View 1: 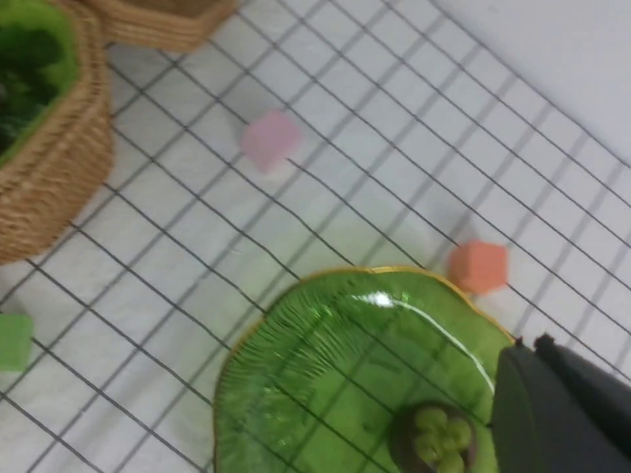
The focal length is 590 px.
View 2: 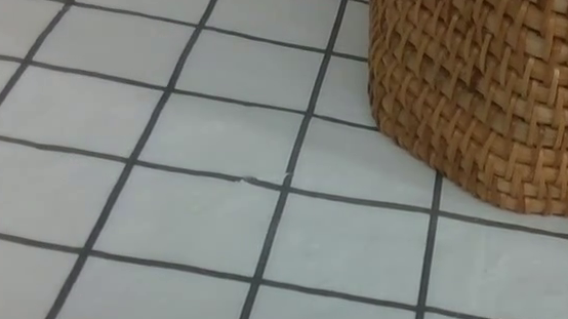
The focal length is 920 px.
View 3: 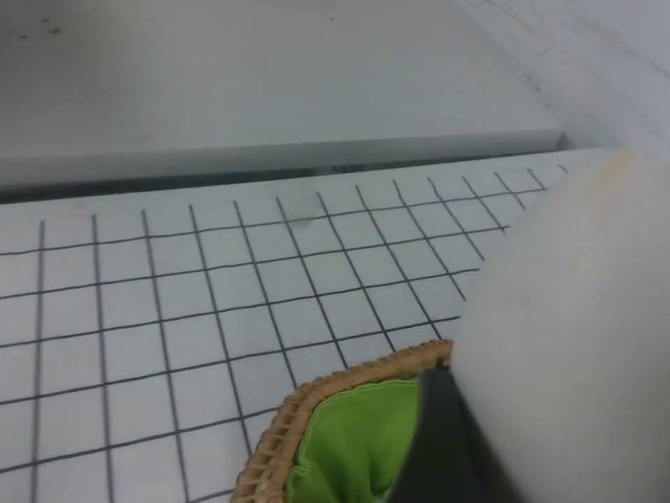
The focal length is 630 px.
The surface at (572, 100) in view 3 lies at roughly 69.7 cm from the camera.
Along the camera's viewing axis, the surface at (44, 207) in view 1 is 37.7 cm out.
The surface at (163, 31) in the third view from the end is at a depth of 44.1 cm.
